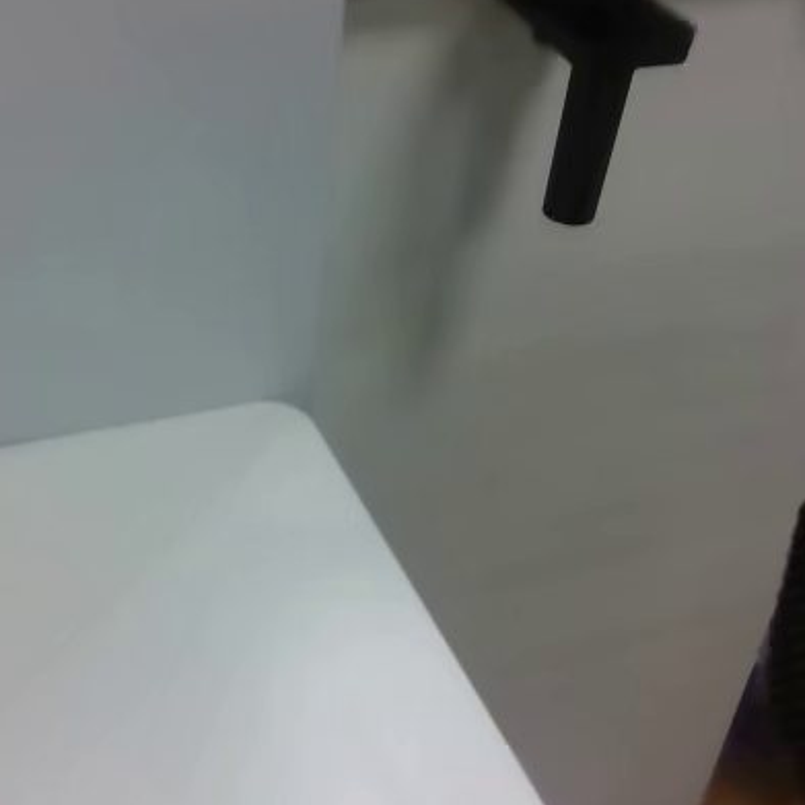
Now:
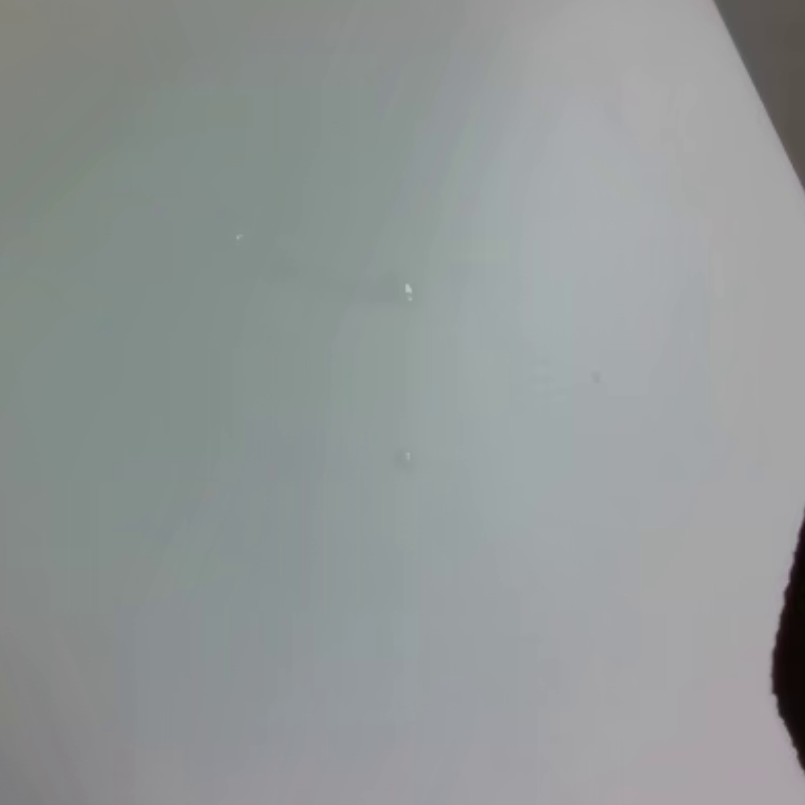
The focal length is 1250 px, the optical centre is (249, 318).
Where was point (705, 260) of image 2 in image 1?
out of view
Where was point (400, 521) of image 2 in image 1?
out of view
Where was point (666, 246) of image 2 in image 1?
out of view
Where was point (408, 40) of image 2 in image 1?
[159, 701]
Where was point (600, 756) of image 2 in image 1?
out of view
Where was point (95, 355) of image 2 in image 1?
out of view
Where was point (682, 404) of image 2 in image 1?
out of view
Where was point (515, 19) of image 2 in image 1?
[257, 660]
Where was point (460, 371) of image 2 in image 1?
out of view
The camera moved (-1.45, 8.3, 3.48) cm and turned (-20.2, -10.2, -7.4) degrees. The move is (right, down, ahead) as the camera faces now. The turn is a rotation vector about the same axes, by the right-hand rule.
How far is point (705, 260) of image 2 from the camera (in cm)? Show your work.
Match in image 1: out of view, so can't triangulate
Depth ≈ 44.6 cm
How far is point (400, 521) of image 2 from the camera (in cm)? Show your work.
Match in image 1: out of view, so can't triangulate
Depth ≈ 37.0 cm
